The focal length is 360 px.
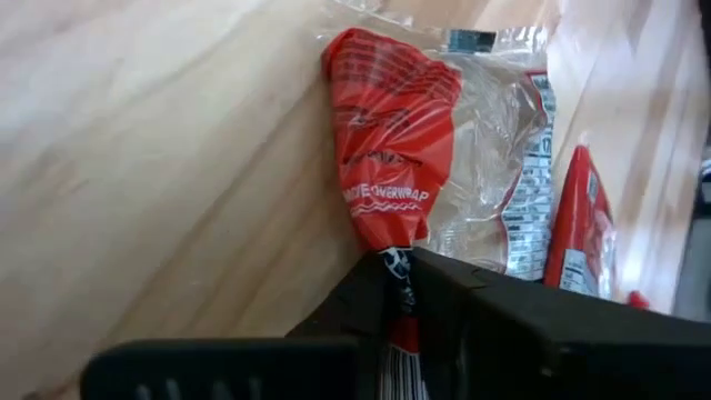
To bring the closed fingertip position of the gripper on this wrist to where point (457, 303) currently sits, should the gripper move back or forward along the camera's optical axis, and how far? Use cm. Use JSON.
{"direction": "back", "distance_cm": 4.0}

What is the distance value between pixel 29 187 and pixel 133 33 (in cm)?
3.6

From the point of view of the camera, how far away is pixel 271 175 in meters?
0.095

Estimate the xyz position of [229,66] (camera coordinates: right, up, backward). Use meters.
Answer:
(-0.031, 0.033, -0.086)

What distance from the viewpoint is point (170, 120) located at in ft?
0.258

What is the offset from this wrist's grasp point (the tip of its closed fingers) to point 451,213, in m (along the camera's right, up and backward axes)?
(0.021, 0.016, -0.011)

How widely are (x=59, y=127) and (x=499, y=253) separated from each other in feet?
0.432

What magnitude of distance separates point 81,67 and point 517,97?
0.434ft

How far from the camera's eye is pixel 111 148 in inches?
2.86

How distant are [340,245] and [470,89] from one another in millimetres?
71

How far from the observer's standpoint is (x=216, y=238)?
87mm

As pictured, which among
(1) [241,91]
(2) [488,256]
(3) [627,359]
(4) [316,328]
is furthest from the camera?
(2) [488,256]

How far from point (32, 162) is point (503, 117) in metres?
0.134

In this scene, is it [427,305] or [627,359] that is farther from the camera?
[427,305]

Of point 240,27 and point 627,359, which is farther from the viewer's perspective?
point 240,27

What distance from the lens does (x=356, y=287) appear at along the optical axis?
0.078 m

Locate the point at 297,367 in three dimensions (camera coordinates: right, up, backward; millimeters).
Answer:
(-6, -17, -37)

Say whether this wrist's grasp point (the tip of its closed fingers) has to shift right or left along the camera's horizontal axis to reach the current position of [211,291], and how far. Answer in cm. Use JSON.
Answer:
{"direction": "left", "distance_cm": 4.6}

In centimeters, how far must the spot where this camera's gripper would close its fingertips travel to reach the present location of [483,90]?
7.2

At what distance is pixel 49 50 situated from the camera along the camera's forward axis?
0.067m

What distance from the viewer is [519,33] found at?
0.143 m

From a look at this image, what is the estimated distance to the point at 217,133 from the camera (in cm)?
8.5

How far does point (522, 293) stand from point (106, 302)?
0.082m

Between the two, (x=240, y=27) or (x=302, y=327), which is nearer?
(x=302, y=327)

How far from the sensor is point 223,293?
3.52 inches

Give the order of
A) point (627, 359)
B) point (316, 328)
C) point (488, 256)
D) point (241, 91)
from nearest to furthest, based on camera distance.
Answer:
1. point (627, 359)
2. point (316, 328)
3. point (241, 91)
4. point (488, 256)

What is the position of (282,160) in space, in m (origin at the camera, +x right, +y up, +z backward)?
(-0.020, 0.012, -0.097)
